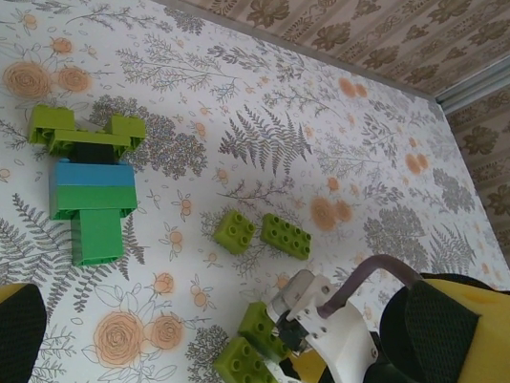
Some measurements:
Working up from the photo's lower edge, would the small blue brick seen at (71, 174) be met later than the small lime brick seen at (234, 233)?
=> yes
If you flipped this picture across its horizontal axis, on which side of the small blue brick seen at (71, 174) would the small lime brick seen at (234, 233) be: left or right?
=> right
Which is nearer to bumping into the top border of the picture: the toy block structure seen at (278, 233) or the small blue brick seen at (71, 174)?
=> the small blue brick
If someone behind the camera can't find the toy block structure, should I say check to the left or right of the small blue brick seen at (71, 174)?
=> right
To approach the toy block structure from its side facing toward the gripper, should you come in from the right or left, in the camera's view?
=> left
